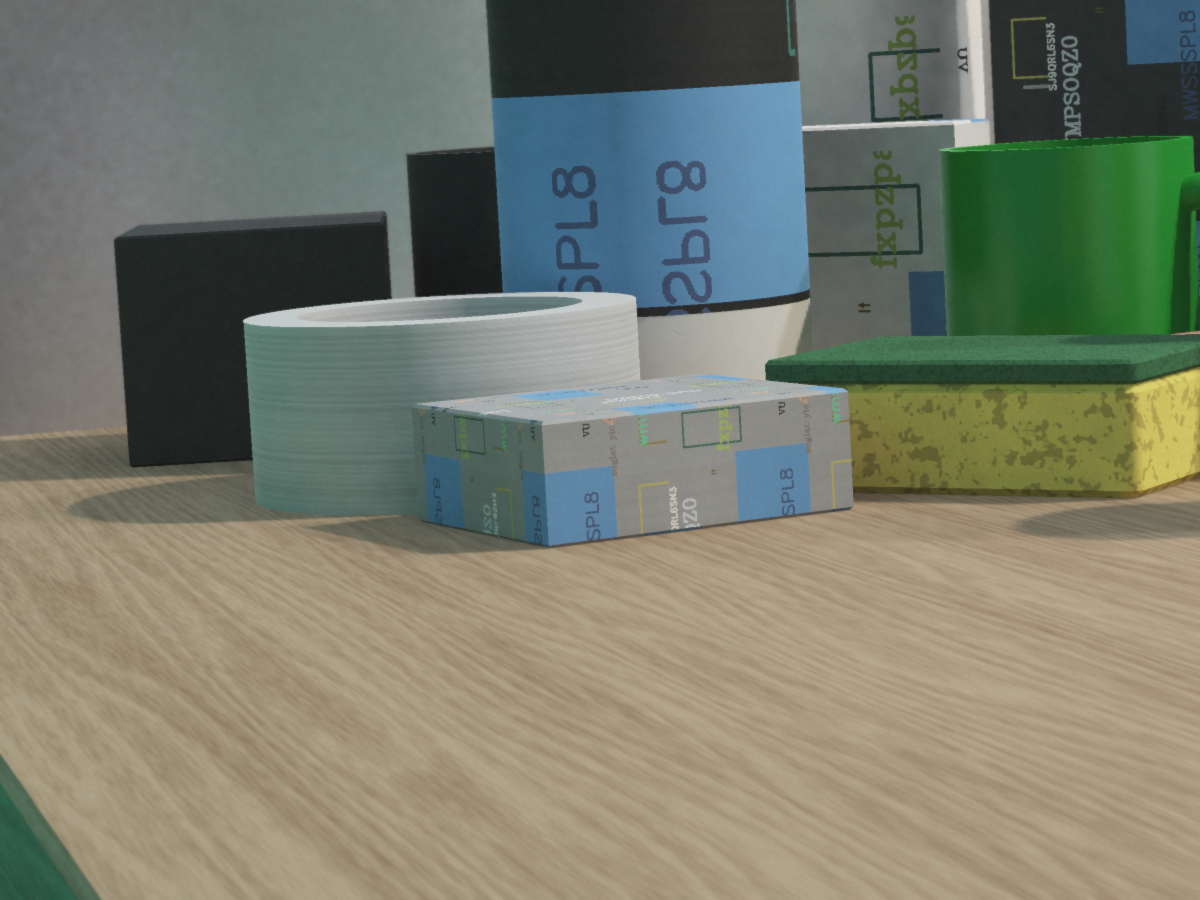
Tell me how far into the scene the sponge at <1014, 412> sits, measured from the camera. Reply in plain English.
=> From the viewpoint of this photo, the sponge at <1014, 412> is 869 millimetres away.
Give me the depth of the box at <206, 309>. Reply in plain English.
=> From the lens, the box at <206, 309> is about 1046 millimetres away.
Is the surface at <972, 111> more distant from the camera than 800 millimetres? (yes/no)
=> yes
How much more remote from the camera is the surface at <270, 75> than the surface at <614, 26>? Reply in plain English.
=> Seen from the camera, the surface at <270, 75> lies further off than the surface at <614, 26> by about 3608 millimetres.
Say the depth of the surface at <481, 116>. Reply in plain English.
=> Relative to the camera, the surface at <481, 116> sits at a depth of 4604 millimetres.
